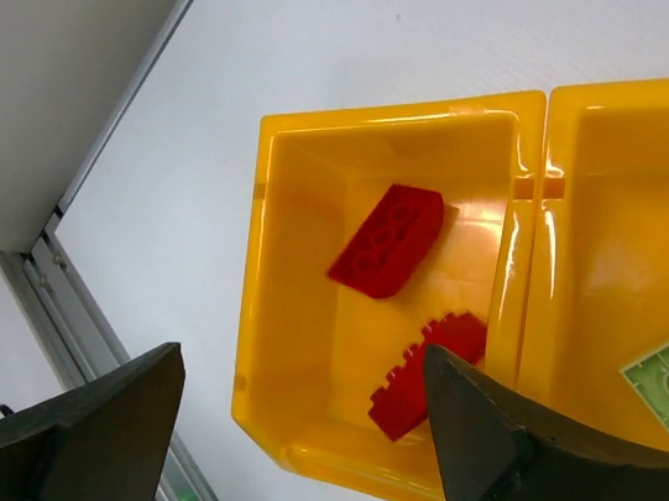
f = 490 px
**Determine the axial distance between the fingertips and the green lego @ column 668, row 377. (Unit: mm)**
Close to 15 mm.

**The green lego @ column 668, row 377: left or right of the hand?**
That's right.

